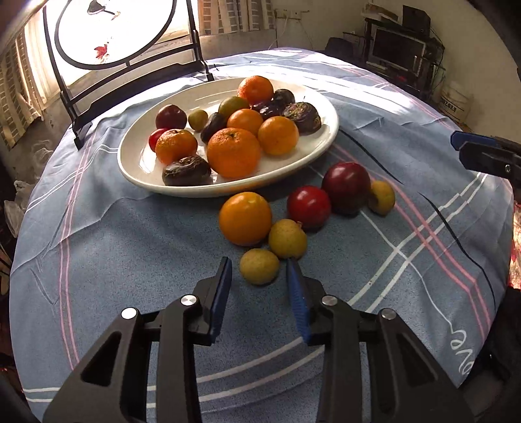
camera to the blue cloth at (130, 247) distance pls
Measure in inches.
5.6in
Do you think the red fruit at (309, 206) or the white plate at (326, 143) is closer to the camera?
the red fruit
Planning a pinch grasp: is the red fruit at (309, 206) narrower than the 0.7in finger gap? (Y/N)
N
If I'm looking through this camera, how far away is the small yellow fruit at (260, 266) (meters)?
0.113m
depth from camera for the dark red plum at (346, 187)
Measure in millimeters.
129mm
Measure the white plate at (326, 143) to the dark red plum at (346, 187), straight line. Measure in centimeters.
4.7cm
